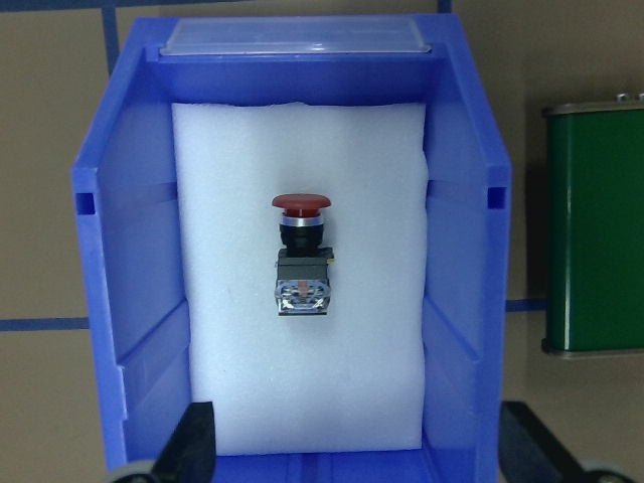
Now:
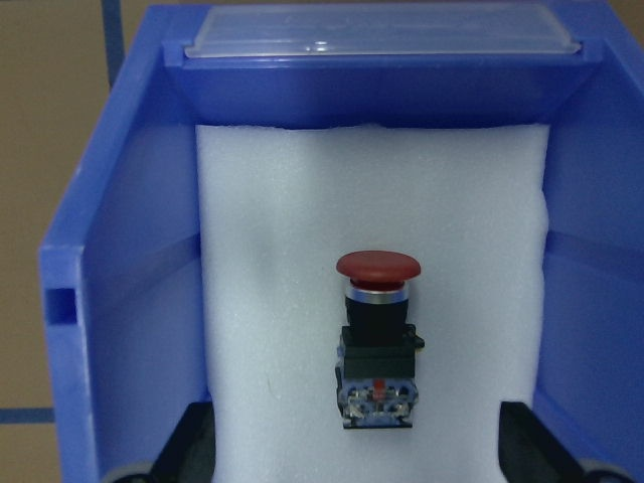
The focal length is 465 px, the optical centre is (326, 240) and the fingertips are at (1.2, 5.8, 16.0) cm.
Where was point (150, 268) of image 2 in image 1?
[140, 194]
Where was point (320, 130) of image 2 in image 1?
[261, 106]
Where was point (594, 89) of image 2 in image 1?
[445, 77]
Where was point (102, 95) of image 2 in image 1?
[103, 81]
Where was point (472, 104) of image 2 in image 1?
[364, 89]
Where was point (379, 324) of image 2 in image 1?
[301, 241]
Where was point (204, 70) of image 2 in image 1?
[174, 64]
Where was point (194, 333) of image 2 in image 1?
[173, 252]
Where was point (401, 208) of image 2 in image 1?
[322, 163]
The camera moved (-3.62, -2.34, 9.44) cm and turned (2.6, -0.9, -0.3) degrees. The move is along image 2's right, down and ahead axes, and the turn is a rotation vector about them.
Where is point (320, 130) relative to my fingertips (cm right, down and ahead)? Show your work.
In image 1: (261, 106)
Lens distortion: small
Corrected for the turn = (261, 106) rotated by (-2.6, 0.9, 0.3) degrees = (270, 129)
Disparity in x = 270 - 320 = -50 px
Pixels from centre = 270 - 326 = -56 px
Depth = (focal length * move right - pixels from centre * move ahead) / disparity = (465 * (-3.62) - (-56) * 9.44) / (-50) = (-1683.3 - (-528.64)) / (-50) = -1154.66 / (-50) = 23.1 cm
Right of the camera = (x - centre x) * depth / focal length = (320 - 326) * 23.1 / 465 = -0.3 cm
Down from the camera = (y - centre y) * depth / focal length = (130 - 240) * 23.1 / 465 = -5.5 cm
From the fingertips = (right, down, depth) - fingertips = (-0.3, -5.5, 23.1) - (1.2, 5.8, 16.0) = (-1.5, -11.3, 7.1) cm
Between the fingers? no
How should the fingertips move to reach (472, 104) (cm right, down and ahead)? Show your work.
In image 1: (364, 89)
Lens distortion: small
Corrected for the turn = (364, 89) rotated by (-2.6, 0.9, 0.3) degrees = (372, 112)
Disparity in x = 372 - 472 = -100 px
Pixels from centre = 372 - 326 = 46 px
Depth = (focal length * move right - pixels from centre * move ahead) / disparity = (465 * (-3.62) - 46 * 9.44) / (-100) = (-1683.3 - 434.24) / (-100) = -2117.54 / (-100) = 21.2 cm
Right of the camera = (x - centre x) * depth / focal length = (472 - 326) * 21.2 / 465 = 6.7 cm
Down from the camera = (y - centre y) * depth / focal length = (104 - 240) * 21.2 / 465 = -6.2 cm
From the fingertips = (right, down, depth) - fingertips = (6.7, -6.2, 21.2) - (1.2, 5.8, 16.0) = (5.5, -12.0, 5.2) cm
Between the fingers? no
